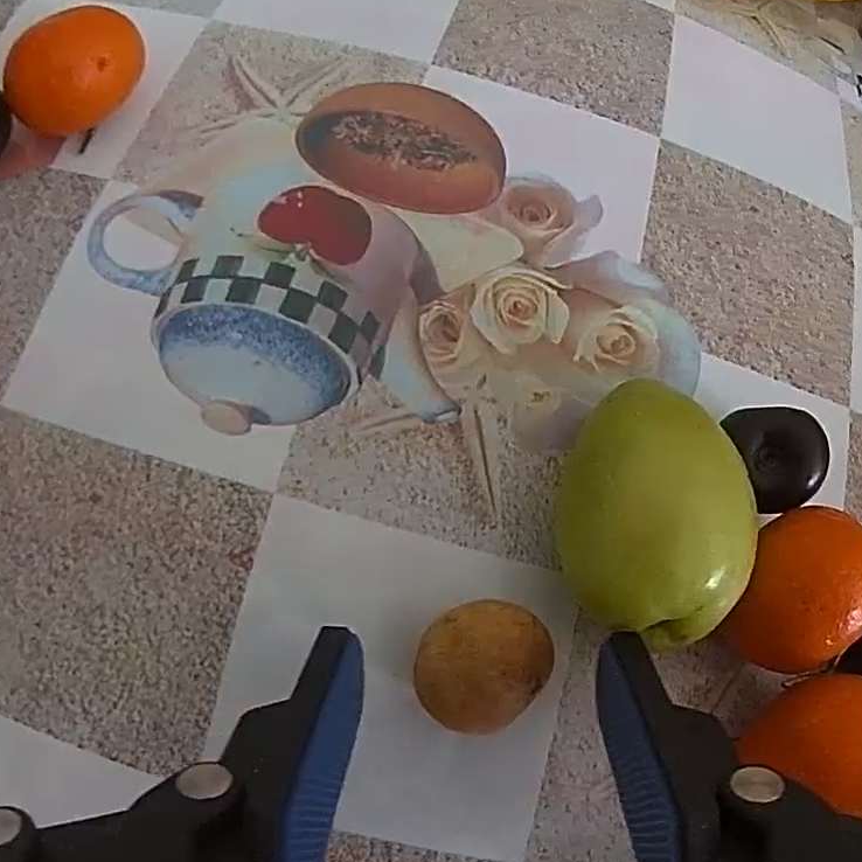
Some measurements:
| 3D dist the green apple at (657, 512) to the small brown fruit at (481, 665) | 4 centimeters |
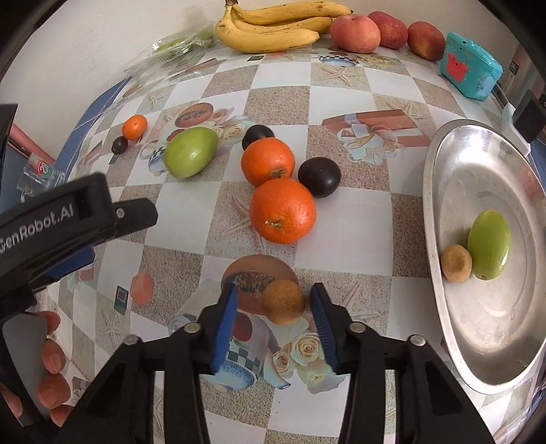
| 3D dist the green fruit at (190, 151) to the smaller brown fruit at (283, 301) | 13 centimeters |
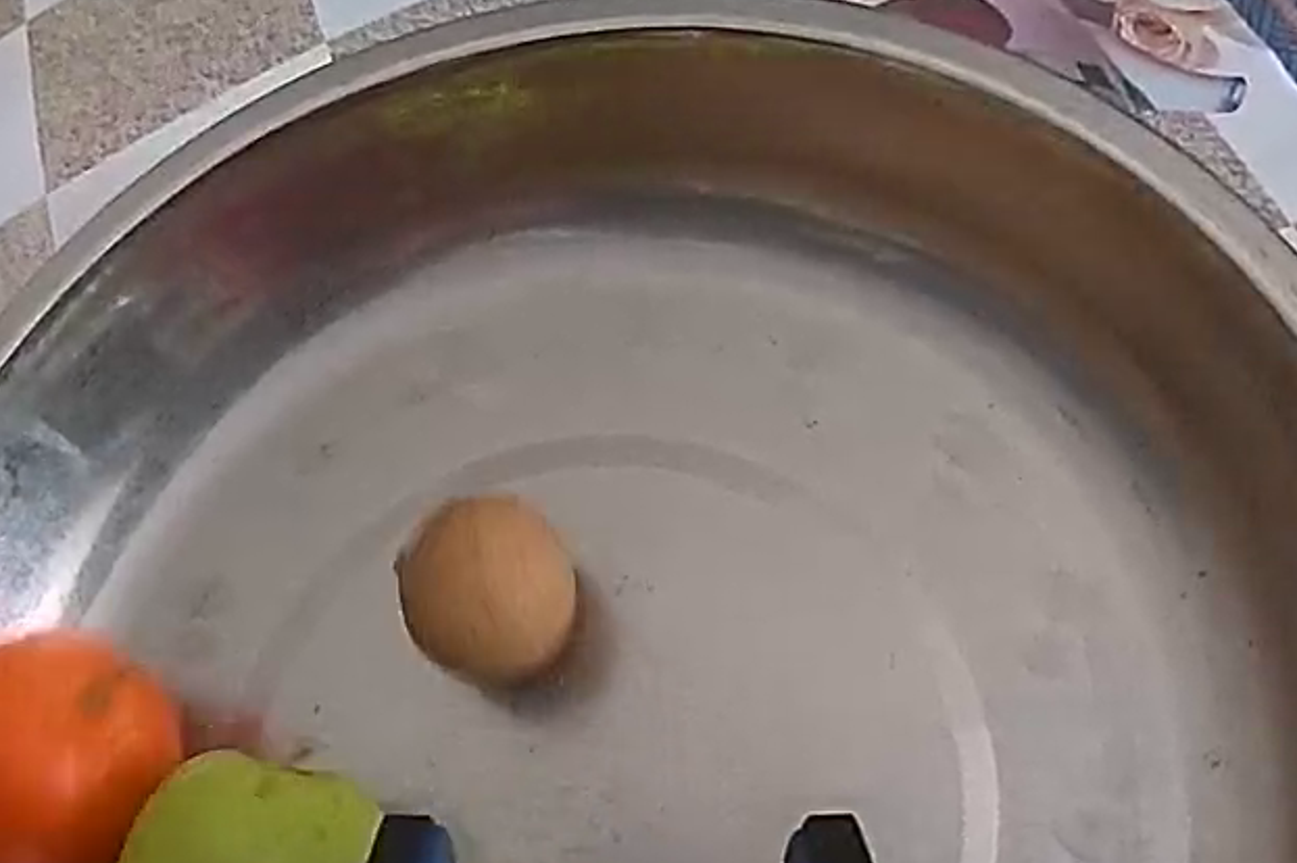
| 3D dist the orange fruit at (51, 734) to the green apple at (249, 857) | 4 centimeters |
